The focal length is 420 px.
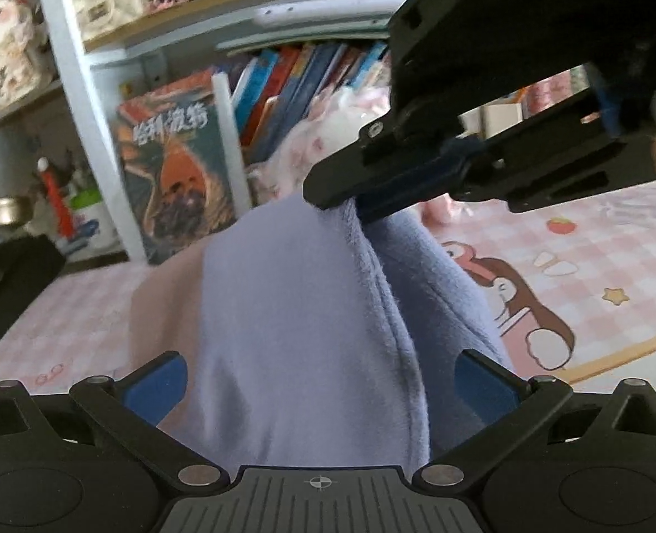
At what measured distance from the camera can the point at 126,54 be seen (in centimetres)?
54.4

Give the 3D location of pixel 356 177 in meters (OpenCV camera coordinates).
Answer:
(0.011, -0.032, 0.148)

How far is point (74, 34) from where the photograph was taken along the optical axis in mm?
413

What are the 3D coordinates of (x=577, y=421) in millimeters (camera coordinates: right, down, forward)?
(57, 36, 78)

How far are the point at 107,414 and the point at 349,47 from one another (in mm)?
547

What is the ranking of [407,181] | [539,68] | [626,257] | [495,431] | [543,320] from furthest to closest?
[626,257], [543,320], [407,181], [539,68], [495,431]

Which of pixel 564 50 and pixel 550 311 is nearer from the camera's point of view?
pixel 564 50

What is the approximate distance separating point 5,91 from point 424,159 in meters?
0.63

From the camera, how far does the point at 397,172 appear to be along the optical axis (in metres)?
0.14

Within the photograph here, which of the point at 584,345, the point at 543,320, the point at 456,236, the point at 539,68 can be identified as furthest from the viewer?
the point at 456,236

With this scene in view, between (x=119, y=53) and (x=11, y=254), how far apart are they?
14.98 inches

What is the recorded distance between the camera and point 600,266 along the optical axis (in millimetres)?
342

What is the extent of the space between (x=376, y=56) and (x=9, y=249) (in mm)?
674

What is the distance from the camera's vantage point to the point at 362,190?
15.2cm

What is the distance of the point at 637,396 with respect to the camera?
74 mm

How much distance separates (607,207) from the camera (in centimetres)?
42.9

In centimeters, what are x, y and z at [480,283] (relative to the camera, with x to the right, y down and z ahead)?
(14.1, 1.7, 36.6)

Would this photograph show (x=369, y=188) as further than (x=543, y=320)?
No

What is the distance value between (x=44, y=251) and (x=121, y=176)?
0.23 meters

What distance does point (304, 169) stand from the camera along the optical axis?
472mm

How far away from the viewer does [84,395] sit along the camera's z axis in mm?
80

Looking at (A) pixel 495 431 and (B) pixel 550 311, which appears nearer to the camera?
(A) pixel 495 431

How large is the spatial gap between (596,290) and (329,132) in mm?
314
